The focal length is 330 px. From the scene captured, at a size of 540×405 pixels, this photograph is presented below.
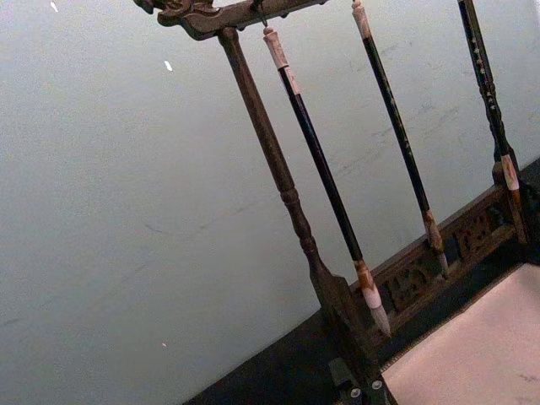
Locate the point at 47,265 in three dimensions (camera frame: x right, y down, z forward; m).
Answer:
(-0.226, 0.069, 0.332)

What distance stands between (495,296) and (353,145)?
0.232 meters

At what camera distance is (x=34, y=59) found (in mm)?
294

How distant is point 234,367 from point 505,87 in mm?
574

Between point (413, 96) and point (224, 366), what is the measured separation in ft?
1.438

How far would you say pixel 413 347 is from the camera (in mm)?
271

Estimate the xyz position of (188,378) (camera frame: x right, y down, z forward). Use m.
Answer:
(-0.103, 0.225, 0.410)

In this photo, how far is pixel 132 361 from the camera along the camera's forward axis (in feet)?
1.256

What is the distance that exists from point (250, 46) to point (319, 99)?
102 mm

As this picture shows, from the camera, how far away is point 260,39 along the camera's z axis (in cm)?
36.4

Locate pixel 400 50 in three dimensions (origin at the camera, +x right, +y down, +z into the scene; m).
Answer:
(0.168, -0.192, 0.430)

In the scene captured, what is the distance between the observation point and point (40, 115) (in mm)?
304

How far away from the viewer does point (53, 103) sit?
1.004 ft

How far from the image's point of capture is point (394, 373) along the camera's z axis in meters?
0.263

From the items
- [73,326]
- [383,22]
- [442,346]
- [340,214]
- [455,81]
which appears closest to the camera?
[340,214]

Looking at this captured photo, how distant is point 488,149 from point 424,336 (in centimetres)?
37.9

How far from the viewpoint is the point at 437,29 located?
1.460ft

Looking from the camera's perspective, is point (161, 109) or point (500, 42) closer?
point (161, 109)

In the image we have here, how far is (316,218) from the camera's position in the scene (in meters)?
0.428

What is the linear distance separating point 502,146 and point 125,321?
1.376ft

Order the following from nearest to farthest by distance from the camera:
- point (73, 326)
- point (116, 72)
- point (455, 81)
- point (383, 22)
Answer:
point (116, 72) < point (73, 326) < point (383, 22) < point (455, 81)

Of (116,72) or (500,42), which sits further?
(500,42)

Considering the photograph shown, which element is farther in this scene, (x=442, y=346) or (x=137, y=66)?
(x=137, y=66)
